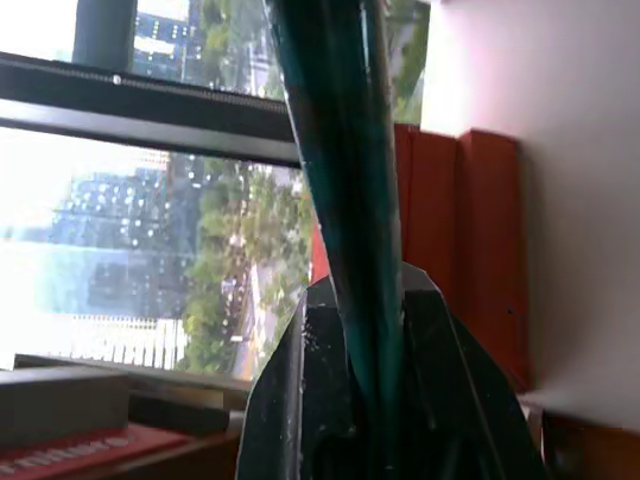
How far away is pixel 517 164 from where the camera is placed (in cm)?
44.0

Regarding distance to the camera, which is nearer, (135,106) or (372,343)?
(372,343)

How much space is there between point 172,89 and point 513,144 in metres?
0.591

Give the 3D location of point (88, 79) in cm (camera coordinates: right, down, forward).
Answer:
(-38.2, -26.6, 77.4)

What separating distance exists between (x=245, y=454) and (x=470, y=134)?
40.9cm

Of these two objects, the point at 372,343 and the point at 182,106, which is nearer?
the point at 372,343

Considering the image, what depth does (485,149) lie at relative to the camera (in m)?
0.423

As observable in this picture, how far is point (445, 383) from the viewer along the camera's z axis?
59mm

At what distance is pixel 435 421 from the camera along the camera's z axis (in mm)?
55

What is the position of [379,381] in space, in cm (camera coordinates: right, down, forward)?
(0.8, 1.9, 6.1)

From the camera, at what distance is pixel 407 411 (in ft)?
0.199

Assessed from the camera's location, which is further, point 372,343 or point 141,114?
point 141,114

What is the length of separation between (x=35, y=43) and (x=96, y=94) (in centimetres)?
14.5

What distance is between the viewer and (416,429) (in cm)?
5.7

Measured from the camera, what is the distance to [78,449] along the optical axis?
17.6cm

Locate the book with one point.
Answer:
[343,151]

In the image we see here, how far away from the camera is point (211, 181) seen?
0.921m
